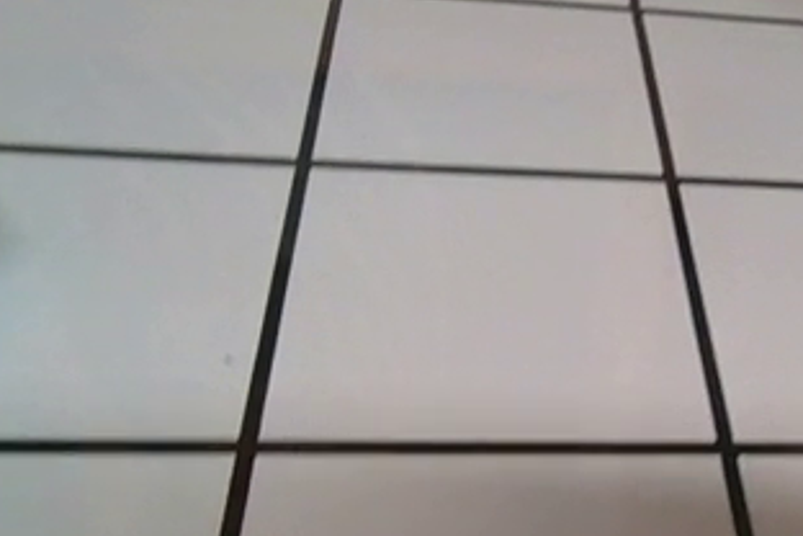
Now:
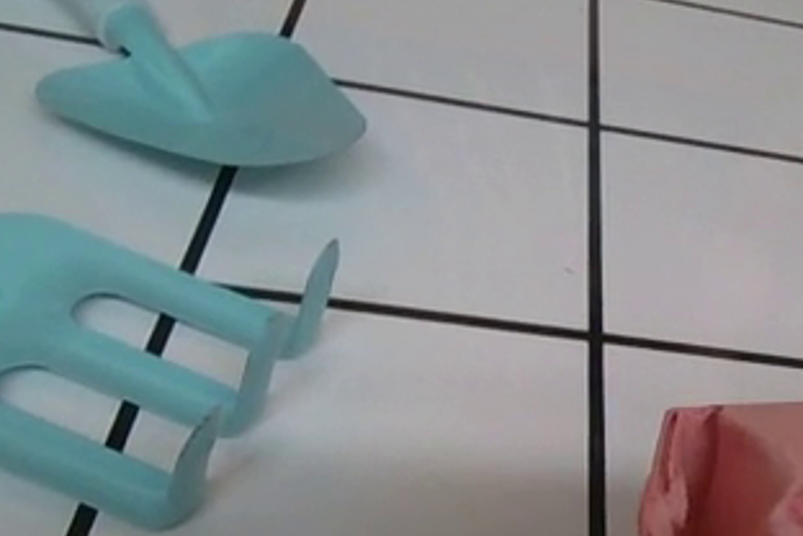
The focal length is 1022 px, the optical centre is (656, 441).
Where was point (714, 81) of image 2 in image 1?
[469, 87]
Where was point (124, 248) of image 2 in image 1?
out of view
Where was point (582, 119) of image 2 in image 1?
[289, 156]
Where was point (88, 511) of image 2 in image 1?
out of view
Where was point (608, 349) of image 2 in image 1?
[261, 463]
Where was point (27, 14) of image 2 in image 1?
out of view
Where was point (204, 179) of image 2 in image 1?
out of view
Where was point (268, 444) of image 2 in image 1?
out of view
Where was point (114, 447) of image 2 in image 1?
out of view
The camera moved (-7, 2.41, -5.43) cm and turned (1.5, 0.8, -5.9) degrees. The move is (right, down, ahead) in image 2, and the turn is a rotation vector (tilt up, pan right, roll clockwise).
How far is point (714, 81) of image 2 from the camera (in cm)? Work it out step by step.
Same point in image 1: (469, 87)
Lens distortion: small
With the camera's turn undone = (469, 87) rotated by (-1.5, -0.8, 5.9) degrees = (492, 98)
Shift in x = 492 − 714 = -222 px
Pixels from centre = 492 − 656 = -164 px
Depth = (focal length × move right − pixels from centre × move ahead) / shift = (1022 × (-7) − (-164) × (-5.43)) / (-222) = (-7154 − 890.52) / (-222) = -8044.52 / (-222) = 36.2 cm
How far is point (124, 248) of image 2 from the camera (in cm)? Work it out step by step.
Same point in image 1: out of view, so can't triangulate
Estimated depth ≈ 23.3 cm
